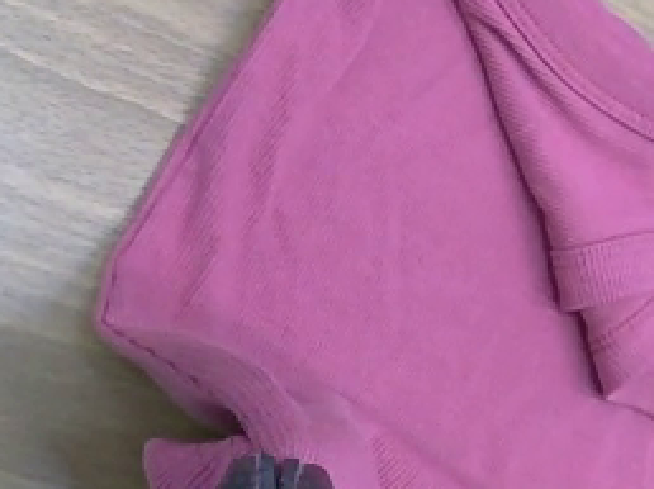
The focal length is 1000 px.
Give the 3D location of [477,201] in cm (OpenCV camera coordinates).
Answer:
(4.7, -1.3, 31.5)

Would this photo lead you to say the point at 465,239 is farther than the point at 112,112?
Yes

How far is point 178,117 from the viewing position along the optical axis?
0.916 ft

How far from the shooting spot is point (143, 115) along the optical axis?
0.275m

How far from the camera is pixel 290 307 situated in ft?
0.939

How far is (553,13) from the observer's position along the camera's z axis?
1.031 feet

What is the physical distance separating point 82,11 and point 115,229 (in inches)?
2.26

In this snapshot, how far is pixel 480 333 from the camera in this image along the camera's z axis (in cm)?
31.4

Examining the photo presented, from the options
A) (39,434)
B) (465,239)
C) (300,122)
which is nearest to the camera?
(39,434)

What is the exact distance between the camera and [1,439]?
10.03 inches

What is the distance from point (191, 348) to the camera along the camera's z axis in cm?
26.1

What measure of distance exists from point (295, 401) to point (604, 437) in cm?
12.5

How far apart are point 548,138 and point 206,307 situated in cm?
12.2

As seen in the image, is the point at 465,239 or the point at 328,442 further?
the point at 465,239

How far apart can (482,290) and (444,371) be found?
0.029 meters

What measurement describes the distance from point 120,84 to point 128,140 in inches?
0.58

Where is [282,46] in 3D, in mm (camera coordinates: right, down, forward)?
(-12, -54, 285)

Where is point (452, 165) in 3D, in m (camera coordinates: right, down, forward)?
(0.039, -0.023, 0.312)

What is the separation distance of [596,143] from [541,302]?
0.175 ft

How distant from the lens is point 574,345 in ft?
1.079

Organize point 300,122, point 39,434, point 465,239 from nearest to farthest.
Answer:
point 39,434
point 300,122
point 465,239

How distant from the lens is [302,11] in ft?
0.944
